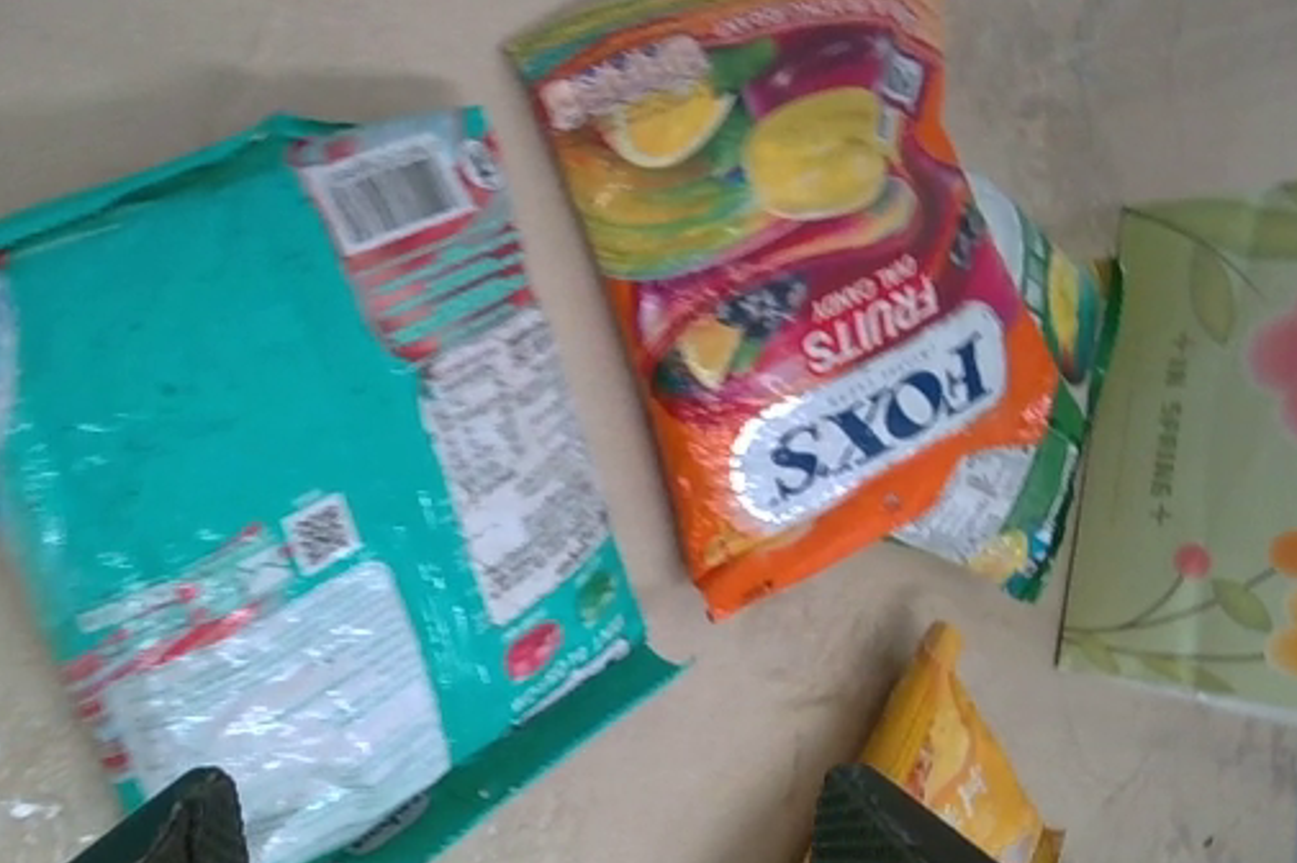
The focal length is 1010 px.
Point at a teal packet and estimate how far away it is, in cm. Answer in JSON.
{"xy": [255, 604], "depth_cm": 18.2}
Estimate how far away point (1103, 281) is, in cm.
37.0
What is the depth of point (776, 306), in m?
0.256
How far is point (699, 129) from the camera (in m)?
0.243
